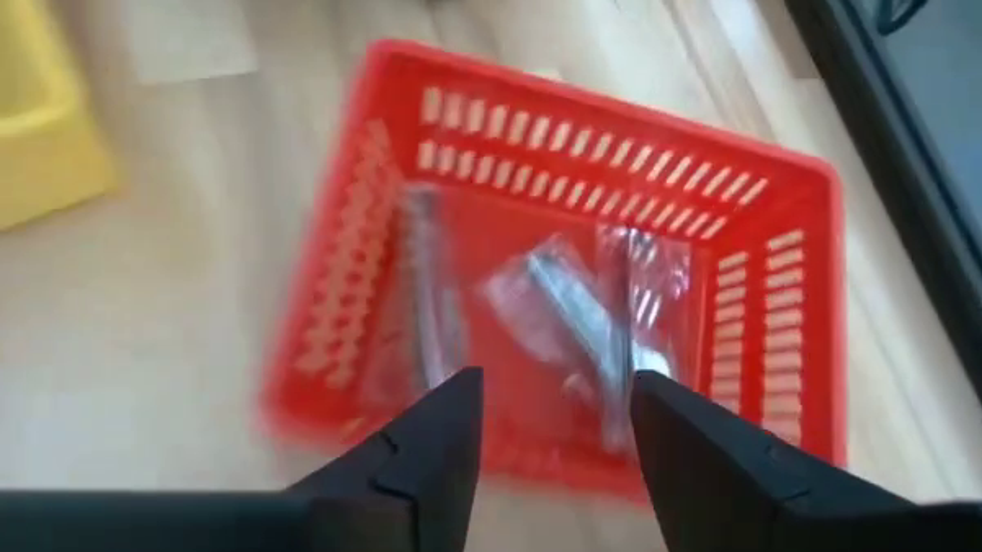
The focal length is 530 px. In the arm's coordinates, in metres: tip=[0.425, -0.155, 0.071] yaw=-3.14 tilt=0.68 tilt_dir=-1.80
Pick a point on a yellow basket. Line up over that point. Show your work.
Yellow basket: pixel (56, 164)
Spot straight below the gripper: (507, 417)
Error right in the picture ≈ -0.133 m
Error up in the picture ≈ 0.063 m
Picture right, in the arm's axes = (cos(yaw), sin(yaw)) = (cos(-3.14), sin(-3.14)) = (-1.000, -0.002)
Picture up, in the arm's axes = (-sin(yaw), cos(yaw)) = (0.002, -1.000)
Move = error right · picture right + error up · picture up = -0.133 · (-1.000, -0.002) + 0.063 · (0.002, -1.000) = (0.133, -0.063) m
Target = tip + move = (0.425, -0.155) + (0.133, -0.063) = (0.558, -0.218) m
Length of the move = √(0.133² + (-0.063)²) = 0.147 m
Lined up already (within 0.02 m)? 0.147 ≥ 0.02, so no
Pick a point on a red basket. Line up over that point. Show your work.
Red basket: pixel (474, 128)
Spot straight below the gripper: (507, 417)
Error right in the picture ≈ -0.017 m
Error up in the picture ≈ 0.089 m
Picture right, in the arm's axes = (cos(yaw), sin(yaw)) = (cos(-3.14), sin(-3.14)) = (-1.000, -0.002)
Picture up, in the arm's axes = (-sin(yaw), cos(yaw)) = (0.002, -1.000)
Move = error right · picture right + error up · picture up = -0.017 · (-1.000, -0.002) + 0.089 · (0.002, -1.000) = (0.017, -0.089) m
Target = tip + move = (0.425, -0.155) + (0.017, -0.089) = (0.442, -0.244) m
Length of the move = √(0.017² + (-0.089)²) = 0.091 m
Lined up already (within 0.02 m)? 0.091 ≥ 0.02, so no
